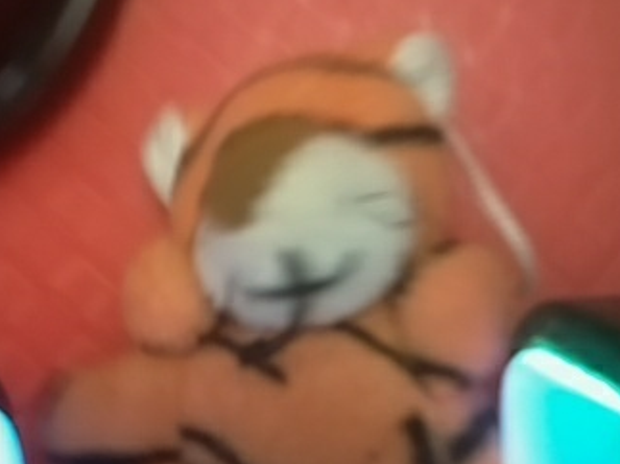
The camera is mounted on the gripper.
- Depth of point (540, 106) from the viewer? [meters] Use a full sentence.
- Relative to the camera, point (540, 106) sits at a depth of 0.091 m.
- What is the distance between point (388, 12) and point (119, 185), measured point to point? [meters] Use a full sentence.
- Going straight from point (388, 12) to point (119, 185) covers 0.047 m.
- Point (565, 267) is how far from point (594, 31)? [meters] Use a full sentence.
- Point (565, 267) lies at a distance from point (594, 31) of about 0.035 m.
- Looking at this photo, what's the depth of point (119, 185)? [meters] Use a full sentence.
- Point (119, 185) is at a depth of 0.090 m.
- Please report the distance between the lens and point (93, 232). [meters] Use a full sentence.
- The estimated depth of point (93, 232) from the camera is 0.090 m.
- Guess how far point (594, 31) is from the lens. [meters] Use a full sentence.
- Looking through the camera, point (594, 31) is about 0.092 m away.
- Quick one: depth of point (388, 12)? [meters] Use a full sentence.
- The camera's distance to point (388, 12) comes out to 0.092 m.
- Quick one: depth of point (565, 267)? [meters] Use a full sentence.
- The distance from the camera to point (565, 267) is 0.090 m.
